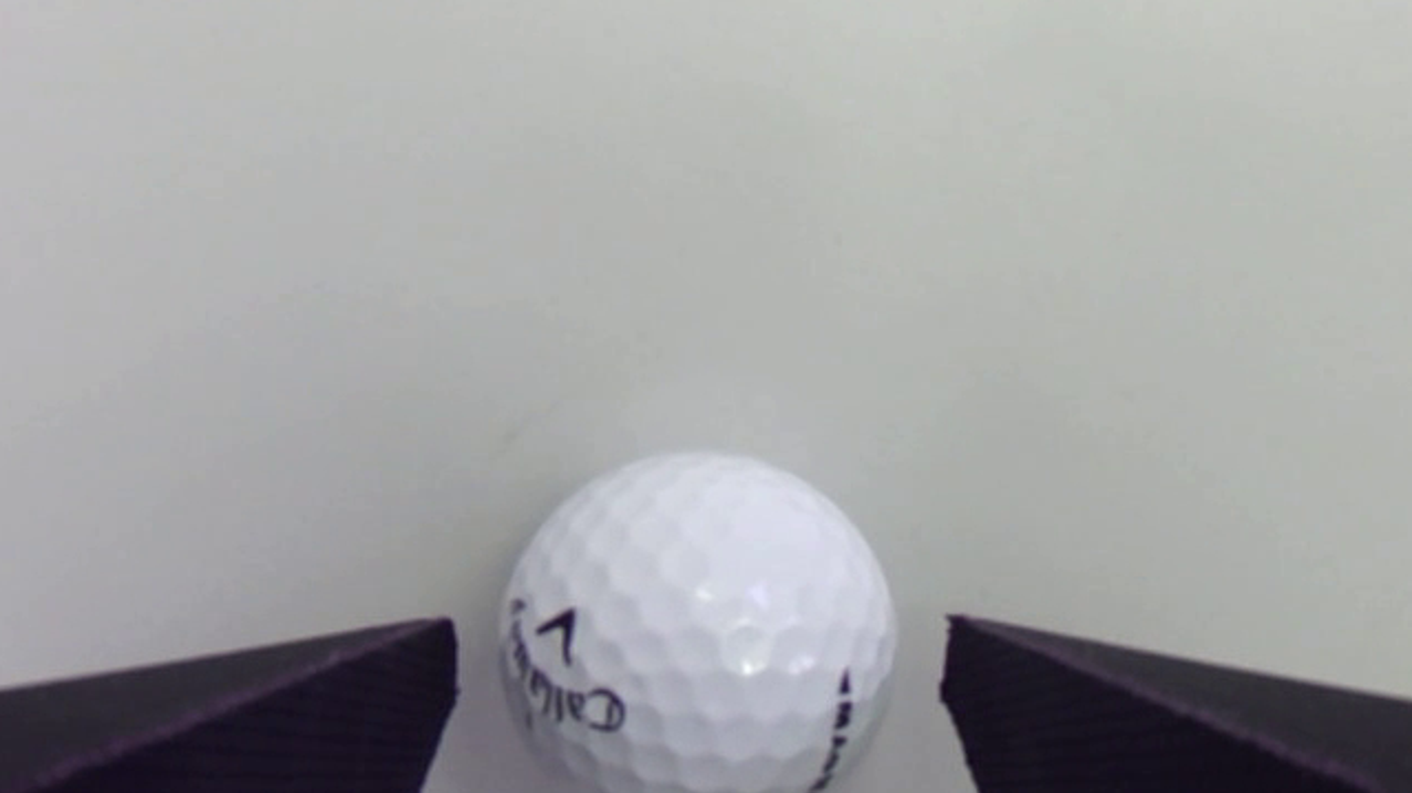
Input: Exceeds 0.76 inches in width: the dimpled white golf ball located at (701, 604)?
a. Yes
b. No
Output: a. Yes
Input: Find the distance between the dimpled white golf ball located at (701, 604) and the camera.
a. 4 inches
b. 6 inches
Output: a. 4 inches
